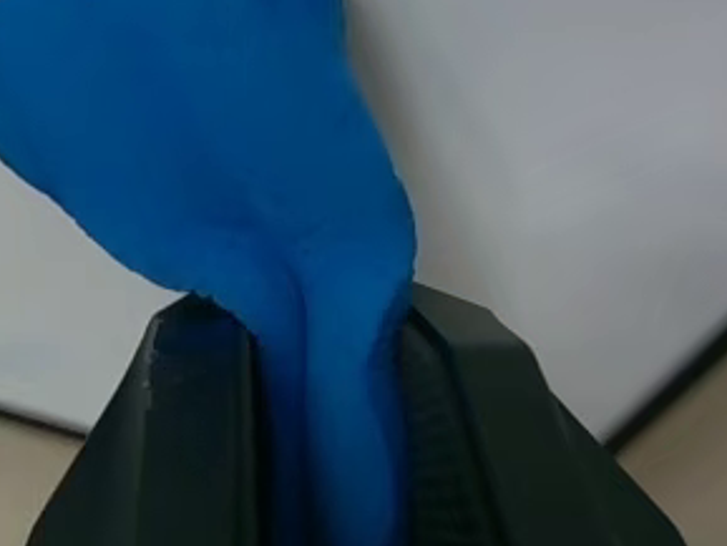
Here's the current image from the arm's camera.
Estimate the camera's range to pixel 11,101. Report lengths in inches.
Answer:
3.6
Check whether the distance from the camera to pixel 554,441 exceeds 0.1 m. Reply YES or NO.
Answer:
NO
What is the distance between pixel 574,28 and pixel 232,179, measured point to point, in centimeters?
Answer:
4.0
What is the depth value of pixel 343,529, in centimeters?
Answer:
8.2
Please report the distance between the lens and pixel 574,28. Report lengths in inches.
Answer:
4.2
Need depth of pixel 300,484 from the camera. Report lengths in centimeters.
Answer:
8.4
